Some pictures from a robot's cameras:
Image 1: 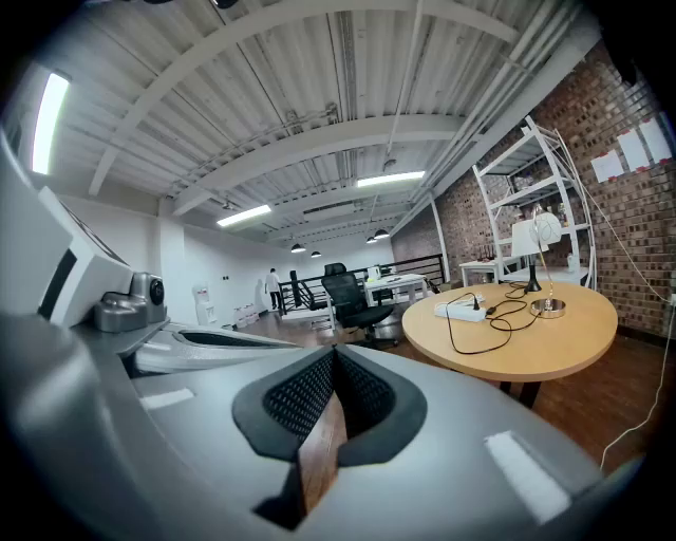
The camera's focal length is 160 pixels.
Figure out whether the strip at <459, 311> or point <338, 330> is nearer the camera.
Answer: The strip at <459, 311>.
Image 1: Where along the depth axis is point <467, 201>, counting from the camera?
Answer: Approximately 7.9 ft.
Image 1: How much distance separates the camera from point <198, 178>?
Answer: Approximately 6.4 ft.
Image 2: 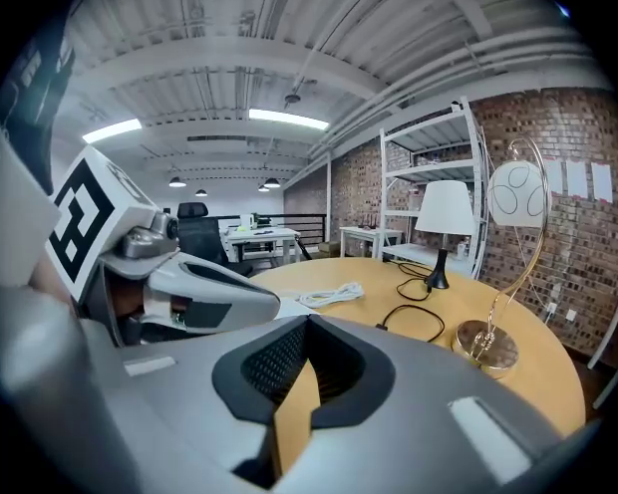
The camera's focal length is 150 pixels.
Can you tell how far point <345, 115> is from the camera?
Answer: Approximately 7.6 ft.
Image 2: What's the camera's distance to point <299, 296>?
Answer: Approximately 1.4 ft.
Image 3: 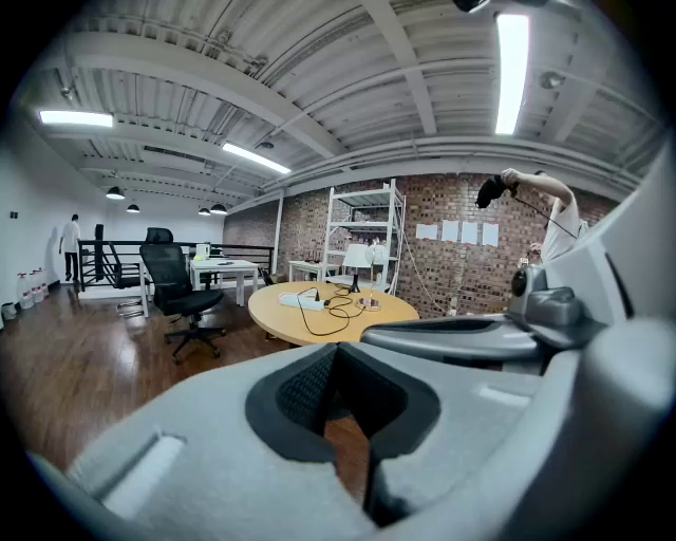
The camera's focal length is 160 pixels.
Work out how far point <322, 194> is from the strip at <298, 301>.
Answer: Approximately 9.9 ft.
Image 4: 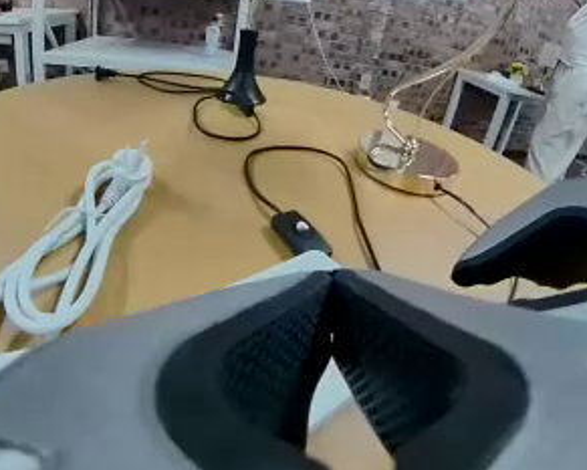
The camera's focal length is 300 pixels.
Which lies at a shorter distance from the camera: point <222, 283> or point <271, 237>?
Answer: Point <222, 283>.
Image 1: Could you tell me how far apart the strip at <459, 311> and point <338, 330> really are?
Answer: Approximately 8.1 ft.
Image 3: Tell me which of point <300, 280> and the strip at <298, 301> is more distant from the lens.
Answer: Point <300, 280>.
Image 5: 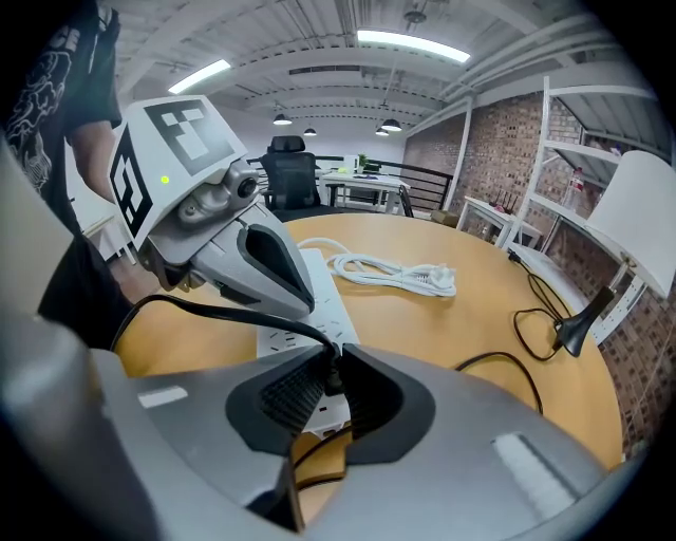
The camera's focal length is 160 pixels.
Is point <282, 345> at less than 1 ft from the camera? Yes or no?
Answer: Yes.
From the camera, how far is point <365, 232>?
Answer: Approximately 1.3 ft.
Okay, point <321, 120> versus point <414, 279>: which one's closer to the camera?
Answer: Point <414, 279>.
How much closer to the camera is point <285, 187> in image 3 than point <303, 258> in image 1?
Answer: 4.5 ft.
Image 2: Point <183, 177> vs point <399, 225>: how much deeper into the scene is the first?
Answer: Approximately 7.2 ft.
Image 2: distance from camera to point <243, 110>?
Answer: Approximately 6.7 ft.
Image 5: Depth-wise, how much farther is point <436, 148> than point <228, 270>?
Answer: Approximately 9.7 ft.
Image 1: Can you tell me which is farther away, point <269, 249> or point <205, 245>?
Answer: Point <269, 249>.
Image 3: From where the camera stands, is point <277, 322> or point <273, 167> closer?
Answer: Point <277, 322>.
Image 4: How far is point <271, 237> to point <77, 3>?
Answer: Approximately 7.1 ft.
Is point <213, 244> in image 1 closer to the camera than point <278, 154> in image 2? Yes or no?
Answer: Yes.
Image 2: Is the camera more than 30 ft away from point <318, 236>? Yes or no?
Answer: No.
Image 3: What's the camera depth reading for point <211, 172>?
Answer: Approximately 9.8 ft.
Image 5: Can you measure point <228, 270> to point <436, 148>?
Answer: Approximately 16.1 ft.
